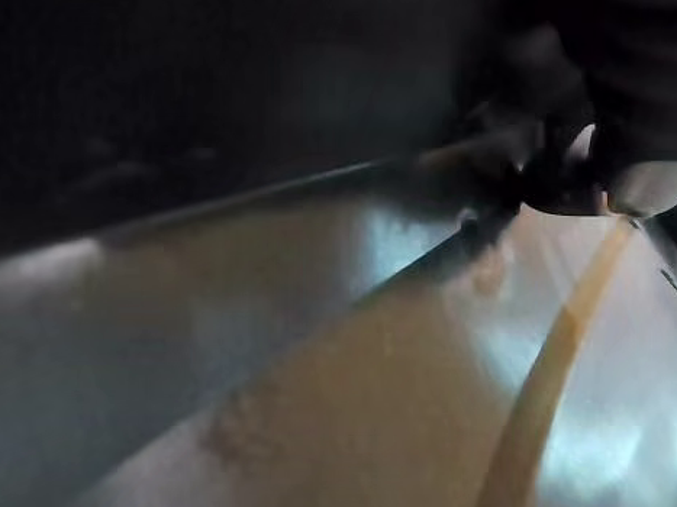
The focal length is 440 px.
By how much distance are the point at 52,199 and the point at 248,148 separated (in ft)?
0.10

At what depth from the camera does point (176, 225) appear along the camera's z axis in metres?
0.08

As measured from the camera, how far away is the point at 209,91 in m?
0.07

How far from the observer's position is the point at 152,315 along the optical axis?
7.5cm

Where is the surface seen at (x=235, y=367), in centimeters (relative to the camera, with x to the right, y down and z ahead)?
(-1.6, 1.8, 7.3)

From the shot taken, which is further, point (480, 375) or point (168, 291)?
point (480, 375)

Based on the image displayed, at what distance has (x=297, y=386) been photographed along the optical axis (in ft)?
0.25

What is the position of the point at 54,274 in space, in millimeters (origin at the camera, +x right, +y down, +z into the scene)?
(-48, 3, 78)

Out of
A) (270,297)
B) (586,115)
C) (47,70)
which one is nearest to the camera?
(47,70)

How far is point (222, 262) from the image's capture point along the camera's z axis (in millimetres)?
82

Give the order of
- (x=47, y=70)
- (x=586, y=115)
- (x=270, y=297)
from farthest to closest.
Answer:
(x=586, y=115) → (x=270, y=297) → (x=47, y=70)

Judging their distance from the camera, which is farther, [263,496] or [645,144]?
[645,144]

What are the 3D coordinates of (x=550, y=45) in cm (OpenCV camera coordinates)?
(6.0, -5.9, 11.8)

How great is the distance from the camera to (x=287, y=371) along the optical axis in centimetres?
7.7

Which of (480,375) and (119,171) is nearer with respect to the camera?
(119,171)

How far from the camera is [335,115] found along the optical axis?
3.49 inches

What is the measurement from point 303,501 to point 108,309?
4.5 cm

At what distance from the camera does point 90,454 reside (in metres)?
0.07

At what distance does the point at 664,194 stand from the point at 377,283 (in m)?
0.10

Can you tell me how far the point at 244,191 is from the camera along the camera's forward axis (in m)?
0.09

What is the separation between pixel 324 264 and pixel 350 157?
0.03m

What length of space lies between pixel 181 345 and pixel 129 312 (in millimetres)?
12
